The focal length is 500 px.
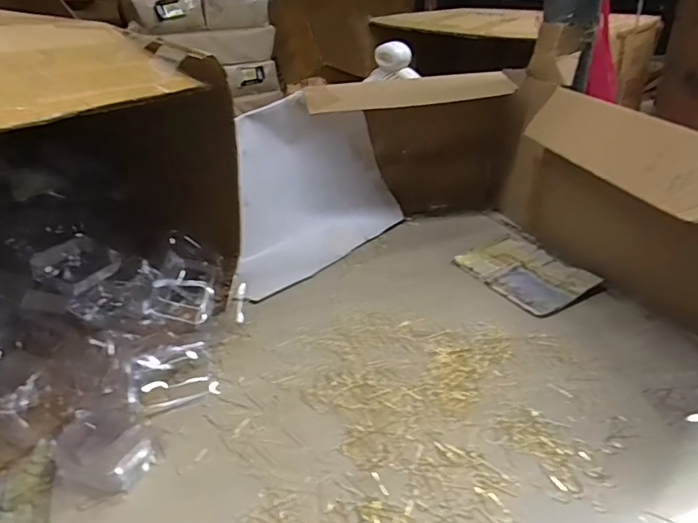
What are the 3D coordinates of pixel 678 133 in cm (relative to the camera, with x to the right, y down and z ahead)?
(36.9, -14.4, 54.9)

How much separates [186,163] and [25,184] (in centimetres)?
22.5

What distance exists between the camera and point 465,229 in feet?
3.064

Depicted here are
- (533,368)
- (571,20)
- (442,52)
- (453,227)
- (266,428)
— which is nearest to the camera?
(266,428)

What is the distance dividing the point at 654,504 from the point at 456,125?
2.372 feet

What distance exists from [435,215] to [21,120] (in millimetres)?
743

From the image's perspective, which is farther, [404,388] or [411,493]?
[404,388]

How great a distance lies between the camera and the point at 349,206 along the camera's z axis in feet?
3.030

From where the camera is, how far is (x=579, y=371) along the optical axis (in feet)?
1.965

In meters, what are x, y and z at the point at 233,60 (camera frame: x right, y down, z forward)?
(-0.559, -0.978, 2.380)

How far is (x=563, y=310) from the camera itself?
2.284ft

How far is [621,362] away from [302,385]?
0.382 m

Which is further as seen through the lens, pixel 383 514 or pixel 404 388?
pixel 404 388

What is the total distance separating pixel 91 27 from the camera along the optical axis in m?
0.623

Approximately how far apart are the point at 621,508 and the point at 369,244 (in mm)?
565

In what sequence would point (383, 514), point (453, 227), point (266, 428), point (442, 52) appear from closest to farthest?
point (383, 514) → point (266, 428) → point (453, 227) → point (442, 52)

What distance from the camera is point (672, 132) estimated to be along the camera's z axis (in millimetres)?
554

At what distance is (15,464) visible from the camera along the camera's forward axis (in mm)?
511

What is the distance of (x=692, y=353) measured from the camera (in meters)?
0.622

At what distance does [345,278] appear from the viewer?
80.6 cm

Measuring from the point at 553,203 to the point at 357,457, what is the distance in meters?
0.562

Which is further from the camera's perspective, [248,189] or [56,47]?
[248,189]

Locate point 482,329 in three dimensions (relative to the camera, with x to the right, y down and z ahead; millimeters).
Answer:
(177, 89, 669)
